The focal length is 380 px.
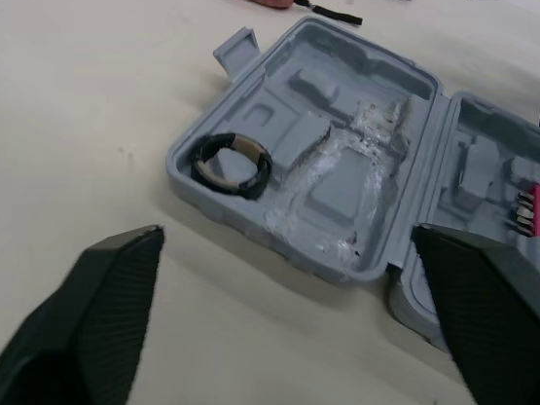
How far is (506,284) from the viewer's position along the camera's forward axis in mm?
66

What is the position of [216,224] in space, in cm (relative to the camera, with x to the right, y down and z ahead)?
(-2.8, 1.1, 19.5)

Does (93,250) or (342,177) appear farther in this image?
(342,177)

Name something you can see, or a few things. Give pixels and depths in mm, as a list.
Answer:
- open tool case (358, 186): 223 mm

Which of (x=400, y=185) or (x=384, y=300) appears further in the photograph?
(x=400, y=185)

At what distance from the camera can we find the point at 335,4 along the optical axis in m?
0.375

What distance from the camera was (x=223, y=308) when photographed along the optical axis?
17.1cm

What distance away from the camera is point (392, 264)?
7.20 inches

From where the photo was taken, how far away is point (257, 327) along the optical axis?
170 millimetres

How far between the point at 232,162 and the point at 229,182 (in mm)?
23

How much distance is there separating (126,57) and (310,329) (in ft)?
0.692

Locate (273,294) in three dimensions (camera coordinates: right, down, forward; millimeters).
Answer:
(1, 43, 181)

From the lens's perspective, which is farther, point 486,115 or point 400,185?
point 486,115

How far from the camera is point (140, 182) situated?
0.200 metres

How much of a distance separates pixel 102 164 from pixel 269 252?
10.0cm

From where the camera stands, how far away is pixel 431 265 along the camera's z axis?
94mm

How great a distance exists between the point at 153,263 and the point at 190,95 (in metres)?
0.178

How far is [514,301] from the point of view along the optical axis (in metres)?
0.064
